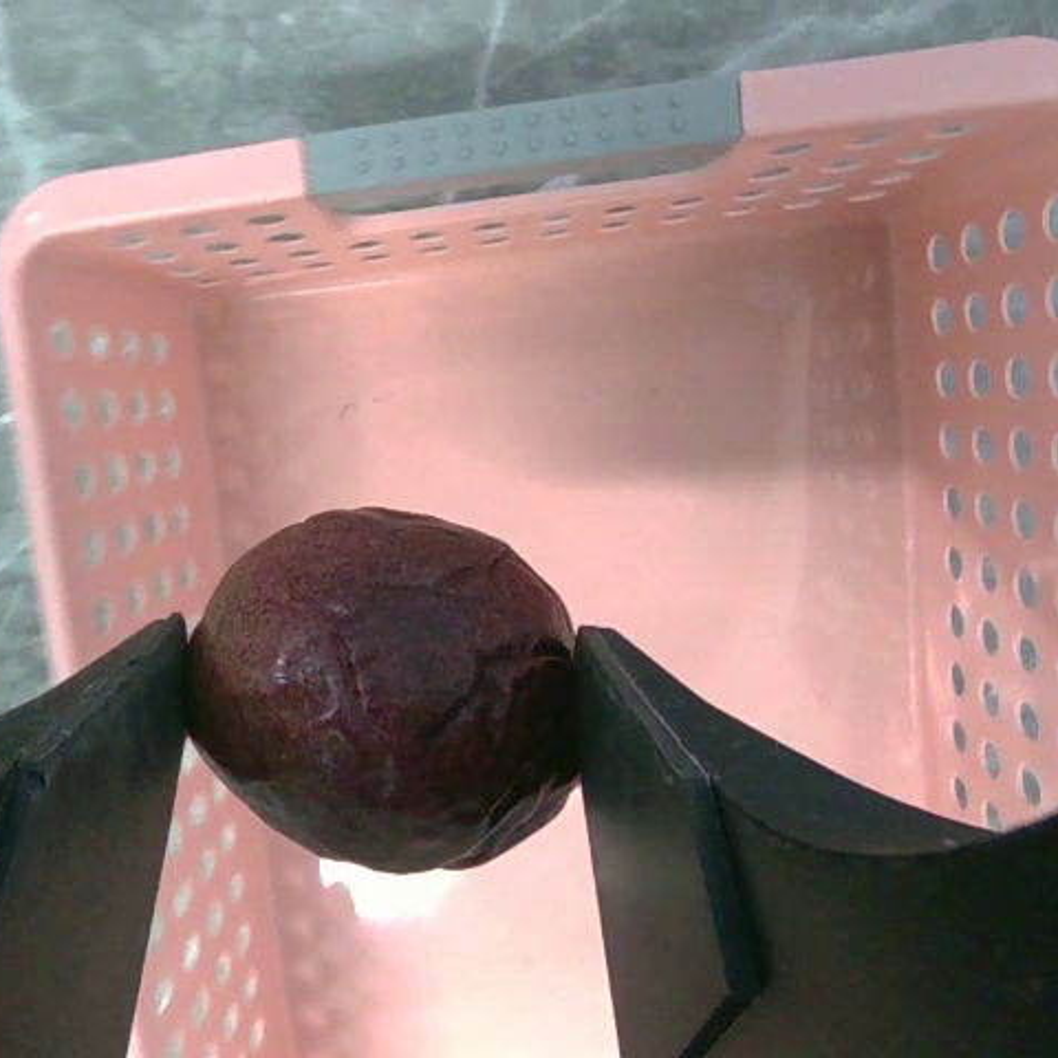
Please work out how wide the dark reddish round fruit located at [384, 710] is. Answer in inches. 2.1 in
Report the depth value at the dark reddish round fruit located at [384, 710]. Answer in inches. 4.9 in
